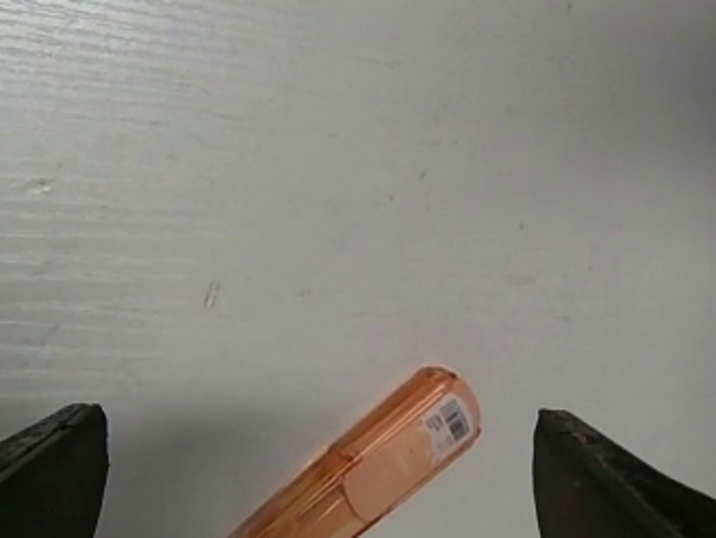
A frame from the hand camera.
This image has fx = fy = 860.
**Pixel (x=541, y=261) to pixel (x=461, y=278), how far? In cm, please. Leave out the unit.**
3.2

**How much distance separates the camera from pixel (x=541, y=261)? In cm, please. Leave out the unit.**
27.1

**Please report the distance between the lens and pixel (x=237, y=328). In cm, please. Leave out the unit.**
21.8

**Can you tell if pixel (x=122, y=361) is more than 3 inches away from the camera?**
Yes.

